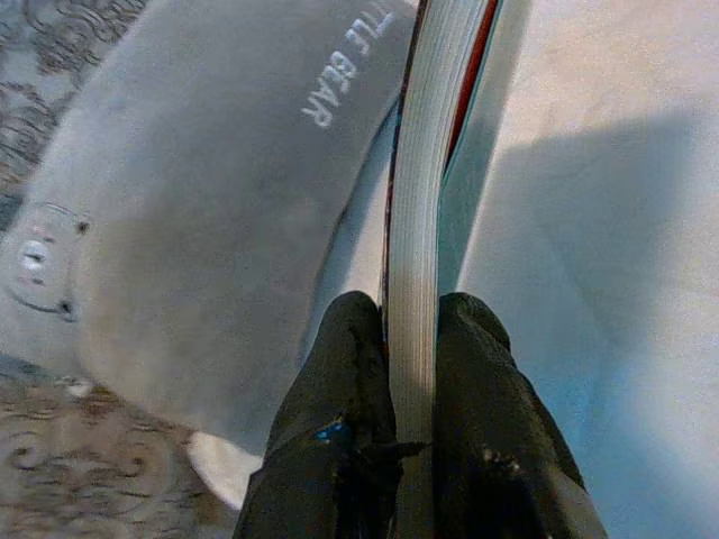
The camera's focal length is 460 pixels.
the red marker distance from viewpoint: Can't see any red marker.
3D distance between pixel <682, 403> and the page block at <420, 224>: 16.3 centimeters.
